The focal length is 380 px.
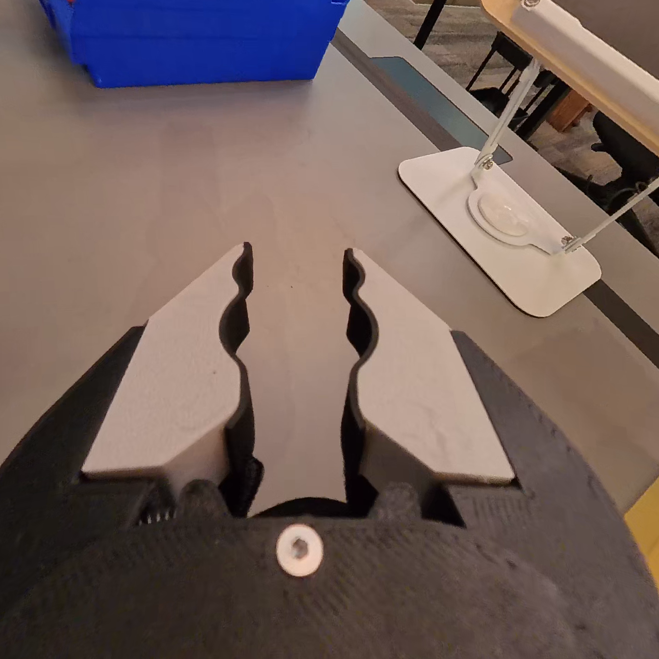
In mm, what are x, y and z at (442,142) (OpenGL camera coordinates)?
(148, 251, -495)

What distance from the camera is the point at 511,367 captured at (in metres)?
0.35

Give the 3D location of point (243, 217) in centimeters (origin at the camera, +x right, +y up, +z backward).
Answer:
(-7.7, 10.0, -32.2)

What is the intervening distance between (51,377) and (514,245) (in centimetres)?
43.7

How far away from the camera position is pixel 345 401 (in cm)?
27.5

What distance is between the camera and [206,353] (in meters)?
0.09

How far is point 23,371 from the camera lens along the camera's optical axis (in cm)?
21.2

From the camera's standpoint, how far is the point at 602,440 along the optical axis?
34.2 centimetres

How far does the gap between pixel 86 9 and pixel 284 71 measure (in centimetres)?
22.1

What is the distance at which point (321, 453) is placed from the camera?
0.26 meters

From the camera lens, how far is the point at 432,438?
0.07 meters

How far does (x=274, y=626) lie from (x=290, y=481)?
0.664 ft

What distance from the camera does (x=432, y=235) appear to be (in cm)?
39.6

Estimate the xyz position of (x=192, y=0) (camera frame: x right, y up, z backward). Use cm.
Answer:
(-12.3, 29.6, -30.3)

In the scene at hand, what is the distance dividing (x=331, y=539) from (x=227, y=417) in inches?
1.12

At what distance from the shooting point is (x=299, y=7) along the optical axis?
0.36m
